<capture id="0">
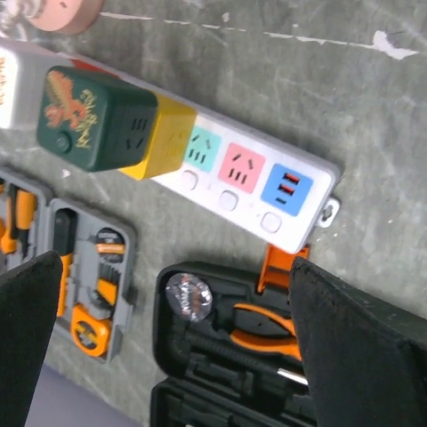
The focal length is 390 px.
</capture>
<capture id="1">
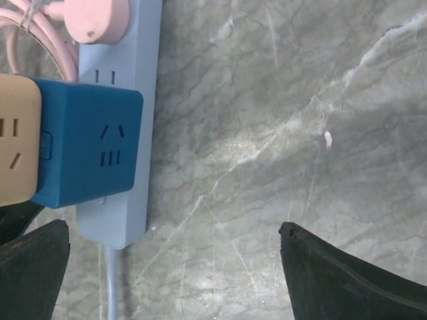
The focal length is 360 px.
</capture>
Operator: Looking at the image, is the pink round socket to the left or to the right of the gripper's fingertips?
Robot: left
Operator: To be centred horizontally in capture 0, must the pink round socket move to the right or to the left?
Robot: right
